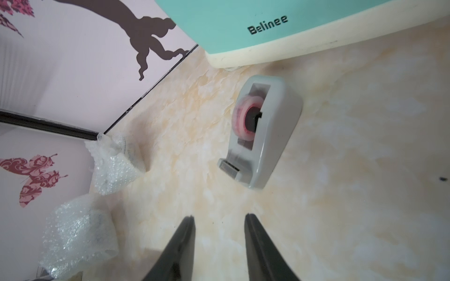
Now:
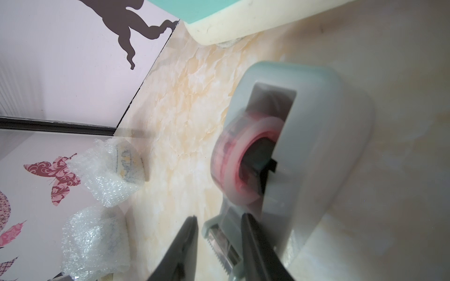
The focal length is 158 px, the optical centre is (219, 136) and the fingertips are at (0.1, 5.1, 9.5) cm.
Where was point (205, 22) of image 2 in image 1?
[221, 55]
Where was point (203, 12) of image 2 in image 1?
[224, 49]
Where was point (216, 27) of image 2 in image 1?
[227, 58]
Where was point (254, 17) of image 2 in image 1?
[250, 57]
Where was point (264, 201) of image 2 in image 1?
[255, 135]
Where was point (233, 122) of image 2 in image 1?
[240, 100]
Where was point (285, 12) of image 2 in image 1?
[267, 56]
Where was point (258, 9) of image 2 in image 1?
[254, 53]
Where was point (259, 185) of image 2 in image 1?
[253, 125]
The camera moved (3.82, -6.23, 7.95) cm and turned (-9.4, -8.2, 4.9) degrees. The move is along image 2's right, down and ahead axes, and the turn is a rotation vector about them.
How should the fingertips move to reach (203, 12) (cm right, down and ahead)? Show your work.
Match in image 1: (224, 49)
Lens distortion: small
With the camera's turn undone = (224, 49) rotated by (9.4, 8.2, -4.9) degrees = (239, 9)
Shift in x = 239 − 203 = 36 px
Pixels from centre = 239 − 219 = 20 px
Depth = (focal length × move right − pixels from centre × move ahead) ÷ shift = (158 × 3.82 − 20 × 7.95) ÷ 36 = (603.56 − 159) ÷ 36 = 444.56 ÷ 36 = 12.3 cm
Right of the camera ≈ -1.3 cm
Down from the camera ≈ -9.0 cm
Offset = (right, down, depth) − fingertips = (-1.3, -9.0, 12.3) − (0.1, 5.1, 9.5) = (-1.4, -14.1, 2.8) cm
If I closed now, would that point be between the fingertips? no
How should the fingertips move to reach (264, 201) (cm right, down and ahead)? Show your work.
Match in image 1: (255, 135)
Lens distortion: small
With the camera's turn undone = (255, 135) rotated by (9.4, 8.2, -4.9) degrees = (279, 104)
Shift in y = 104 − 201 = -97 px
Pixels from centre = 104 − 136 = -32 px
Depth = (focal length × move down − pixels from centre × move ahead) ÷ shift = (158 × (-6.23) − (-32) × 7.95) ÷ (-97) = (-984.34 − (-254.4)) ÷ (-97) = -729.94 ÷ (-97) = 7.5 cm
Right of the camera ≈ 2.2 cm
Down from the camera ≈ 2.9 cm
Offset = (right, down, depth) − fingertips = (2.2, 2.9, 7.5) − (0.1, 5.1, 9.5) = (2.1, -2.2, -2.0) cm
If I closed now, would that point be between the fingertips? no
